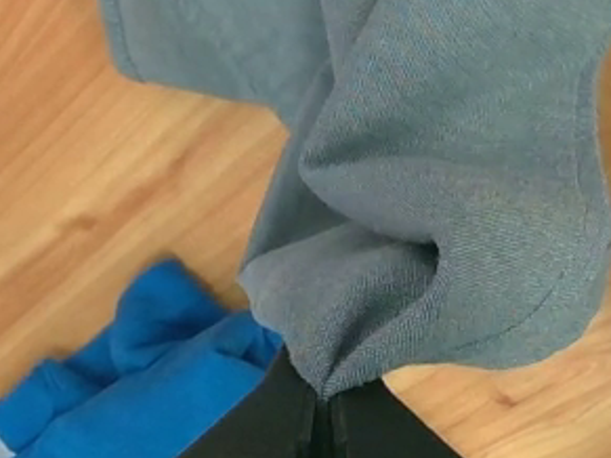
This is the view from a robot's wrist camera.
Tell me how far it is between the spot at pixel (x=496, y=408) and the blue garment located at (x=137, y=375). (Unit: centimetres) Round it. 15 centimetres
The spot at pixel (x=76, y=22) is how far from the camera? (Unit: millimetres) 339 millimetres
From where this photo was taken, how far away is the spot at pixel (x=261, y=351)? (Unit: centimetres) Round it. 32 centimetres
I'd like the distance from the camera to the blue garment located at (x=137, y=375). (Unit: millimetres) 334 millimetres
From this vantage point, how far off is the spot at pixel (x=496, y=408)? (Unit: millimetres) 335 millimetres
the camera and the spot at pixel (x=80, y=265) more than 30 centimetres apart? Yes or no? yes
